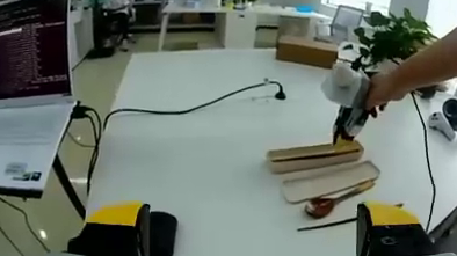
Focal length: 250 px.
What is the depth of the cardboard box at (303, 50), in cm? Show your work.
Real span ~ 29.8 cm
Opposite edges: (277, 47), (337, 56)
Span in pixels = sqrt((337 - 277)**2 + (56 - 47)**2) = 61 px
Distance from the camera = focal length * real span / span in pixels = 250 * 29.8 / 61 = 122.1 cm
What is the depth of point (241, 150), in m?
0.55
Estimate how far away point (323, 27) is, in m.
3.25
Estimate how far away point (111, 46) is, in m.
3.90
